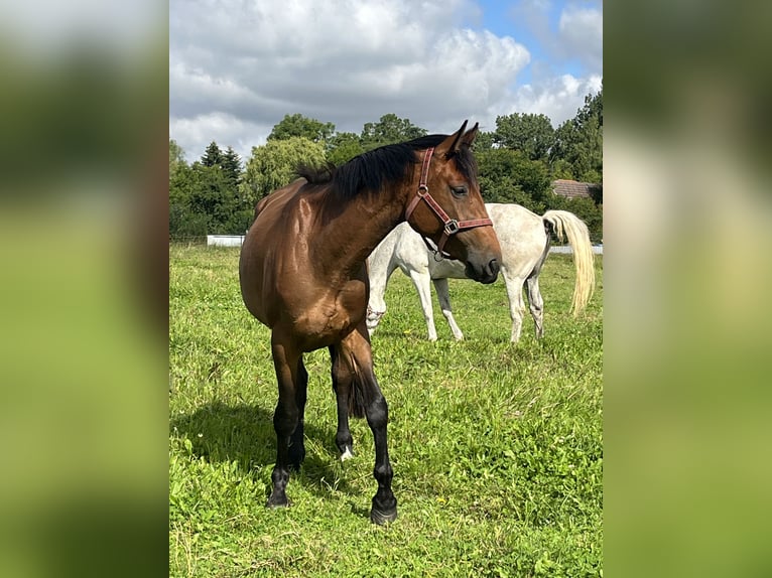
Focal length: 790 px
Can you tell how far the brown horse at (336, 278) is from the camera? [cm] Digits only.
402.8
